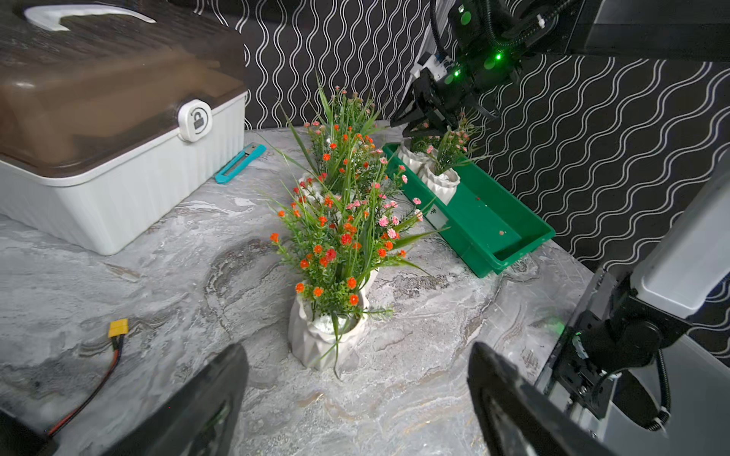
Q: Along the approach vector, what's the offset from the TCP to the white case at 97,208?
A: 19.0 cm
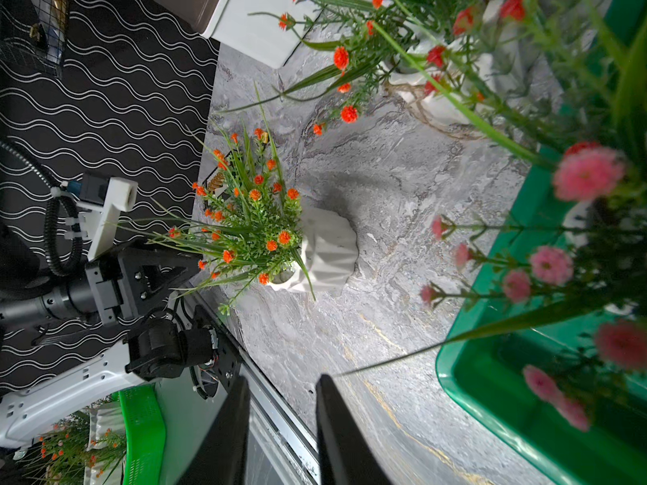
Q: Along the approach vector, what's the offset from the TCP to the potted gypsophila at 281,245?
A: 12.7 cm
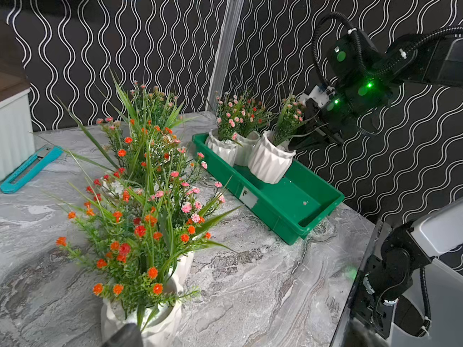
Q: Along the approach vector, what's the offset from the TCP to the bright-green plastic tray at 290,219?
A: 37.8 cm
